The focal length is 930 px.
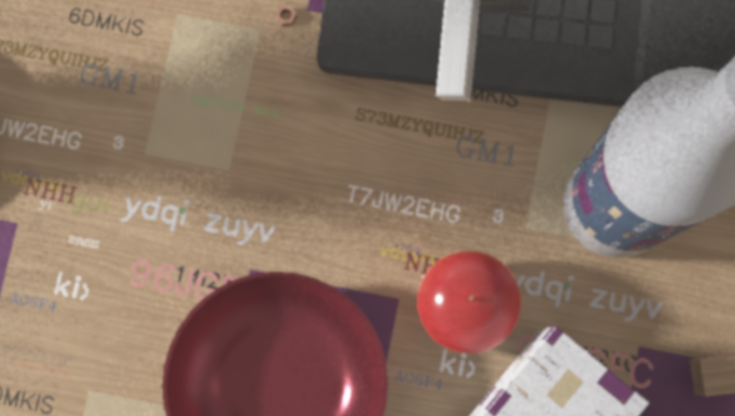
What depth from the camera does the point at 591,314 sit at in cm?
63.2

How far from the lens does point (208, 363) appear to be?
2.071 feet

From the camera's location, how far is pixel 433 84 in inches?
26.04

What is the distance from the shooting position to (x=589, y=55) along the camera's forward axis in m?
0.650

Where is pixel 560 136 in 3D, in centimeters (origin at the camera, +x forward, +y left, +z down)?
(65.4, -13.6, -5.1)

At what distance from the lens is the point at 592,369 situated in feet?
1.794

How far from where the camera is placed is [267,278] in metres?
0.614

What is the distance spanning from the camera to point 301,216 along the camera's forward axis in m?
0.656

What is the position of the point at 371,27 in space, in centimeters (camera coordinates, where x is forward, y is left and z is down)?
(66.3, -0.3, -12.7)

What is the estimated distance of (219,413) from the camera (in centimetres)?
62.8

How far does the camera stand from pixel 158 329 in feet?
2.130
